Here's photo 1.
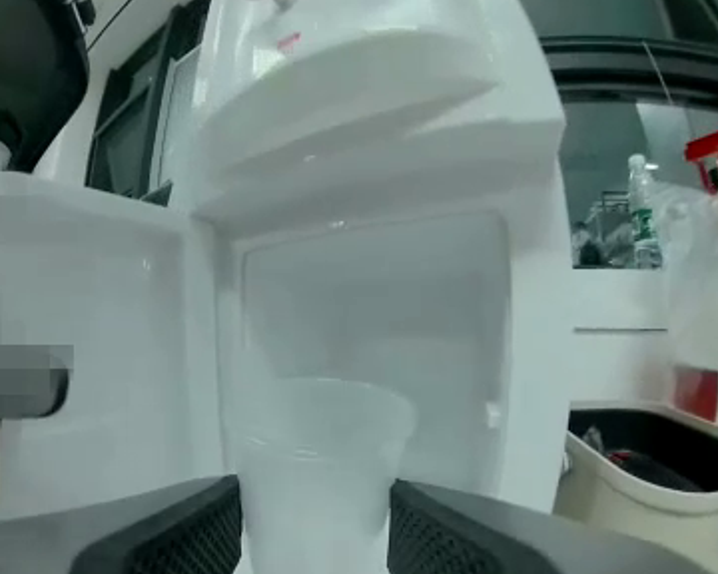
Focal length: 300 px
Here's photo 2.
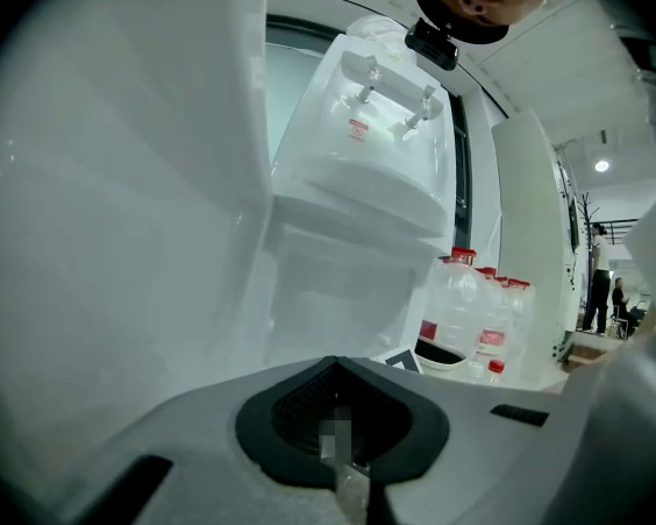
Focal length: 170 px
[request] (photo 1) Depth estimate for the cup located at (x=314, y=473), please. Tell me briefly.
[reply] Somewhere near 71 millimeters.
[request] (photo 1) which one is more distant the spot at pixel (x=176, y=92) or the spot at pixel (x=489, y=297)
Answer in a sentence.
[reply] That would be the spot at pixel (x=176, y=92).
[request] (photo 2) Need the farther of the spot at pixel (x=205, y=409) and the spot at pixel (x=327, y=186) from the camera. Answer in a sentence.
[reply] My answer is the spot at pixel (x=327, y=186).
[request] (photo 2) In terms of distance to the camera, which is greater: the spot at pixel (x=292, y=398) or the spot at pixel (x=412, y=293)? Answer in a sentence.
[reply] The spot at pixel (x=412, y=293) is further.
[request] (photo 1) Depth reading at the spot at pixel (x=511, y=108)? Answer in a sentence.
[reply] It's about 151 millimeters away.
